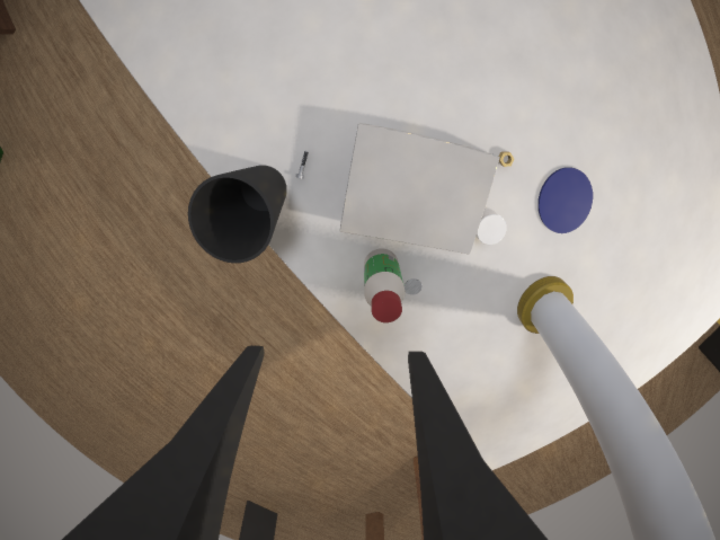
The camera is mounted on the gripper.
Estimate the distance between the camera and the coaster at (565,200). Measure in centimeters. 34.9 centimetres.
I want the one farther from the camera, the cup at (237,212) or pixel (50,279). Pixel (50,279).
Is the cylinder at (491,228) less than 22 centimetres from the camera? Nope.
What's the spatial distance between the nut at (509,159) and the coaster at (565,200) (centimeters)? 9.9 centimetres.
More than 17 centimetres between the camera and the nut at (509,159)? Yep.
